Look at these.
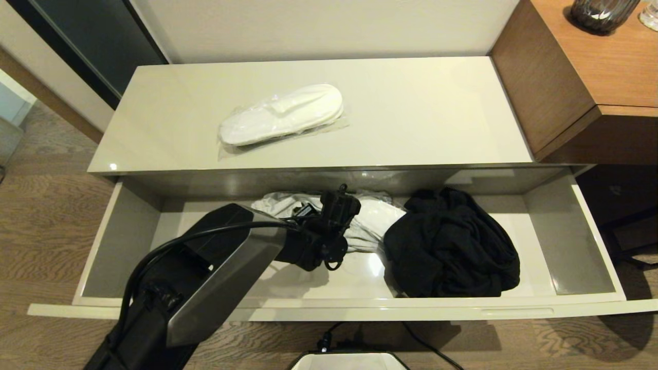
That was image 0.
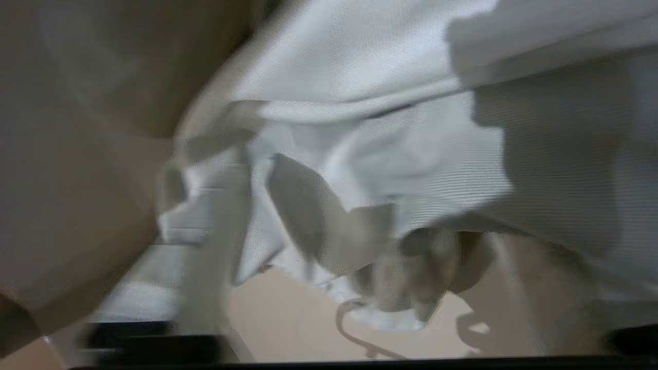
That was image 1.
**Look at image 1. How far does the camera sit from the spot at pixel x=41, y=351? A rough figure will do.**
The camera is separated from the spot at pixel x=41, y=351 by 15 inches.

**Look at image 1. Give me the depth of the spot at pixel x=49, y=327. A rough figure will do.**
The camera is separated from the spot at pixel x=49, y=327 by 15 inches.

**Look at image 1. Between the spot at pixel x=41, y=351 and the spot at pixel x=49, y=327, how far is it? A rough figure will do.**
Measured point to point, the spot at pixel x=49, y=327 and the spot at pixel x=41, y=351 are 1 inch apart.

